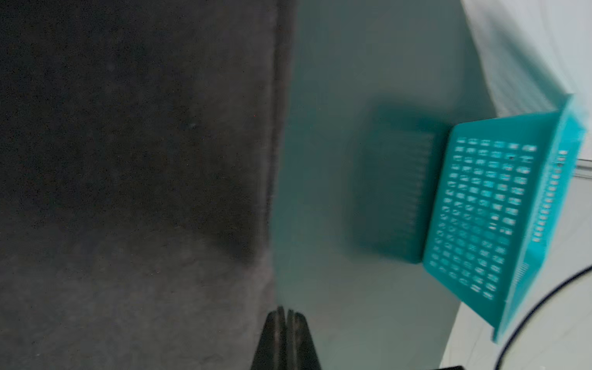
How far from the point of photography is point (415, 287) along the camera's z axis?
0.378 metres

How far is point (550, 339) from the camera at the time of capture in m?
0.555

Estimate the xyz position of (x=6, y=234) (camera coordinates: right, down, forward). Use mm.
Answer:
(-94, 15, 82)

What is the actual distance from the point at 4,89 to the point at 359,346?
341mm

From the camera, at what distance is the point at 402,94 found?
244mm

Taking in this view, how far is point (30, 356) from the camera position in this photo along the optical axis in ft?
0.299

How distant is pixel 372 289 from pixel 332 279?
0.086 m

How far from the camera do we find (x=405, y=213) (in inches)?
12.20

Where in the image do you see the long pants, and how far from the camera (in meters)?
(100,157), 0.091 meters

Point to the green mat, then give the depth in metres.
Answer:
[334,76], 0.178 metres

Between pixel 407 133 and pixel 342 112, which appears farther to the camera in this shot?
pixel 407 133

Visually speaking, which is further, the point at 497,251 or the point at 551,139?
the point at 497,251

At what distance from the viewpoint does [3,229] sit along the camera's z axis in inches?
3.20

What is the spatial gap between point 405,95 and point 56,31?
0.250m

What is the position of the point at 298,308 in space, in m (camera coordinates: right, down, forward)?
(0.002, 0.093, 0.209)

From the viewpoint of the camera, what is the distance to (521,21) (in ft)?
0.999

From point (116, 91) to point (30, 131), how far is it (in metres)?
0.028

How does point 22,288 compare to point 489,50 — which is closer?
point 22,288

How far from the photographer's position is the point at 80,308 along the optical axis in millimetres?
98
